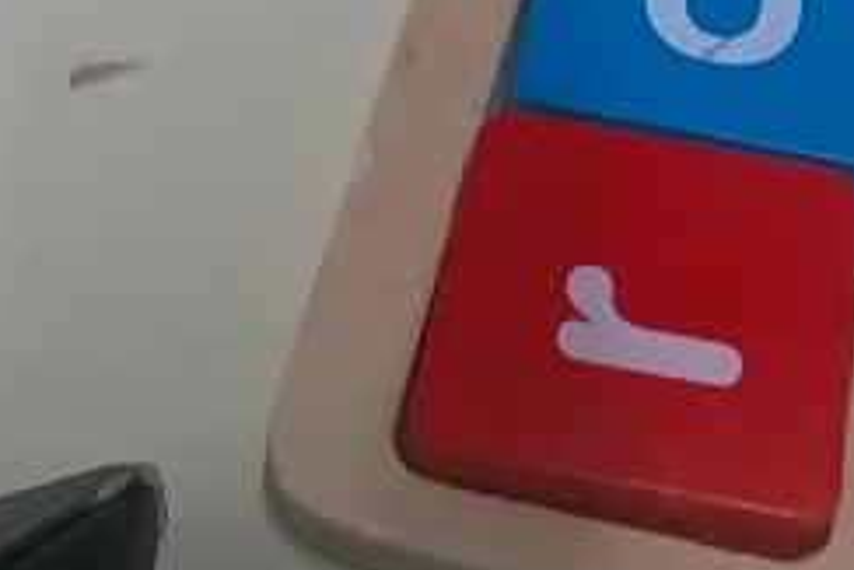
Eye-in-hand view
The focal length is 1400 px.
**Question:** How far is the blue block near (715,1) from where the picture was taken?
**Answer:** Estimated at 12.2 cm.

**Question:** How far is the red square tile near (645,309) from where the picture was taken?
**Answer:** Estimated at 10.7 cm.

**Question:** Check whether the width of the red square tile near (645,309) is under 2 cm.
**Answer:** no

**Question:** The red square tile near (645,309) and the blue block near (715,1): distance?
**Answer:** Roughly 3.3 cm.

